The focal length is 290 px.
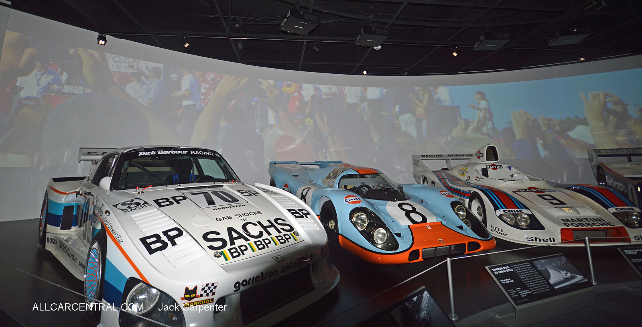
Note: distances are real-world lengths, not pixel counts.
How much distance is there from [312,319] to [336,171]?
7.92 ft

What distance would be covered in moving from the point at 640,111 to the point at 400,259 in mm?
9622

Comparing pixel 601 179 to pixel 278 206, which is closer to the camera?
pixel 278 206

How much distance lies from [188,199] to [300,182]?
234cm

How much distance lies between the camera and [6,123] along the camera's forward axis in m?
4.57

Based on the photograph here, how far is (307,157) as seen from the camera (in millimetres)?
7625

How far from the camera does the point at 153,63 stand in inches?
243

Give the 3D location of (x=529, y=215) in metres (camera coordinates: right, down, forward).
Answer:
(2.36, 0.59, 3.32)

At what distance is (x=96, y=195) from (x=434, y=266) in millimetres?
2407

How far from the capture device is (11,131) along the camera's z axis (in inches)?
183

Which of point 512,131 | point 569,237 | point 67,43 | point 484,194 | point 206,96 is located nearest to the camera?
point 569,237

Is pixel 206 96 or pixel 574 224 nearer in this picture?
pixel 574 224

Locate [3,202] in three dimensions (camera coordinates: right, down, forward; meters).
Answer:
(-4.86, 0.59, 4.50)

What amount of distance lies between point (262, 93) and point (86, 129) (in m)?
3.64

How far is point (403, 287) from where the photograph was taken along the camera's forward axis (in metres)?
2.29

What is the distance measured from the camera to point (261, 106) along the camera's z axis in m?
7.31

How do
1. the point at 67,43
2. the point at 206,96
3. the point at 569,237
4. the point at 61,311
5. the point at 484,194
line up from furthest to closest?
the point at 206,96, the point at 67,43, the point at 484,194, the point at 569,237, the point at 61,311

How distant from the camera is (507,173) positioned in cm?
456

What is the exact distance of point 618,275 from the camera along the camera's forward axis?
251 centimetres

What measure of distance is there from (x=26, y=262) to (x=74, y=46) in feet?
14.3

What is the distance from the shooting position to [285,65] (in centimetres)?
830

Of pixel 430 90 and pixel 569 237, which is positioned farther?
pixel 430 90

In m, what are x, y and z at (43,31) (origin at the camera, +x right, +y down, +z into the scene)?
(-4.72, -2.24, 4.99)
